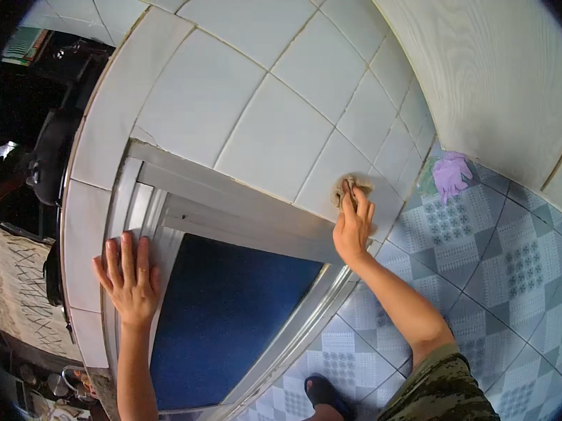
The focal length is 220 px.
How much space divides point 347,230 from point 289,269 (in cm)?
21.9

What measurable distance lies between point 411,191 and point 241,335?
702 mm

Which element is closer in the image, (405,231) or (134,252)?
(134,252)

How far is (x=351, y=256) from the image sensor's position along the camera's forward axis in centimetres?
38.6

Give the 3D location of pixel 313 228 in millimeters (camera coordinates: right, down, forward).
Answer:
(67, 38, 450)

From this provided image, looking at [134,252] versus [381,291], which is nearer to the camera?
[134,252]

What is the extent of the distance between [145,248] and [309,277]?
1.383ft

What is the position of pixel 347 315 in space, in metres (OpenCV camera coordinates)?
(0.224, 0.360, 0.653)

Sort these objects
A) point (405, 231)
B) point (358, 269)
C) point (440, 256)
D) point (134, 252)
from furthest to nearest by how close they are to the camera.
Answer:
point (405, 231) > point (440, 256) > point (358, 269) > point (134, 252)

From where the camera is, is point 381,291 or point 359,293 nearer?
point 381,291

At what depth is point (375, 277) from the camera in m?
0.352

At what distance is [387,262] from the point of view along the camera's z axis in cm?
61.6

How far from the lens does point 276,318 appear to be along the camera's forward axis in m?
0.578

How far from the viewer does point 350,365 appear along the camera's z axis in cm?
57.5

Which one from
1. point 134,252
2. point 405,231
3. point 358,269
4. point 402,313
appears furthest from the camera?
point 405,231

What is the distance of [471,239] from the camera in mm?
434

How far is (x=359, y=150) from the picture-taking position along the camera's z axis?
1.350ft

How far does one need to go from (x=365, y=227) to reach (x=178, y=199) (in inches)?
13.11

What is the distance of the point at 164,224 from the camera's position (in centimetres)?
27.9

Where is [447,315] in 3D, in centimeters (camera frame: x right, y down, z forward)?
(47.3, 29.7, 42.4)

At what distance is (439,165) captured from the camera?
0.520m

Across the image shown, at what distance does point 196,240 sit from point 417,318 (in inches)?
19.84

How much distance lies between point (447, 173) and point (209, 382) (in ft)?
3.758
